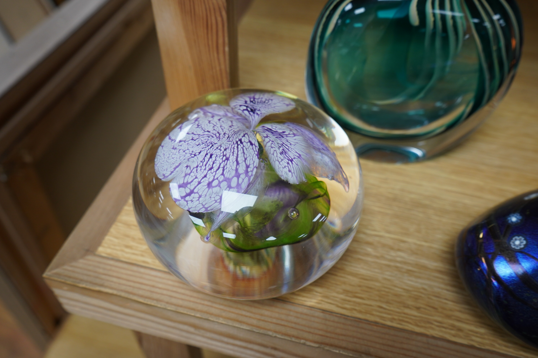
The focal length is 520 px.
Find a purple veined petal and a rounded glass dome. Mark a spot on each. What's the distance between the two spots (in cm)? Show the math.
Purple veined petal: at (206, 161), depth: about 18.0 cm
Rounded glass dome: at (247, 193), depth: about 17.8 cm
Gap in the image plane: about 1.8 cm
Depth gap = 18.0 - 17.8 = 0.2 cm
Straight-line distance = sqrt(gap in the image plane^2 + depth gap^2) = sqrt(1.8^2 + 0.2^2) = 1.8 cm
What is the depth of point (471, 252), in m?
0.221
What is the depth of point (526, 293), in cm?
19.7
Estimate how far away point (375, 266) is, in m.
0.242
